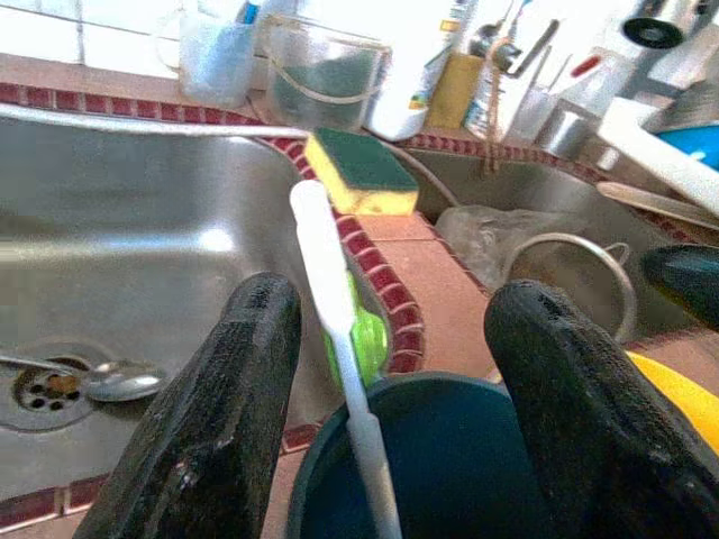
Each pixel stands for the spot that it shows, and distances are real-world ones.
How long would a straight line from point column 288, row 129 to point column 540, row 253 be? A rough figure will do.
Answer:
15 in
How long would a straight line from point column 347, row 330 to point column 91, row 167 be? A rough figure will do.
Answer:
15 in
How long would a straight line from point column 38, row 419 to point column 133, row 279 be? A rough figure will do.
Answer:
6 in
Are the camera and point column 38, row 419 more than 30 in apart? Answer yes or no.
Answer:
no
